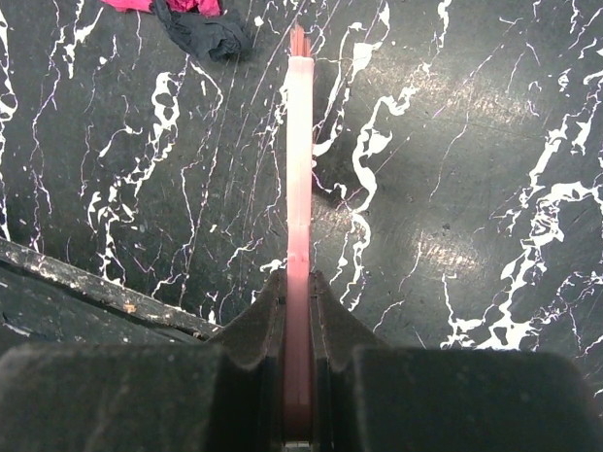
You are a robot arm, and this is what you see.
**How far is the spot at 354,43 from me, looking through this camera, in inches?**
10.6 in

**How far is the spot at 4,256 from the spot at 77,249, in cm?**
10.1 cm

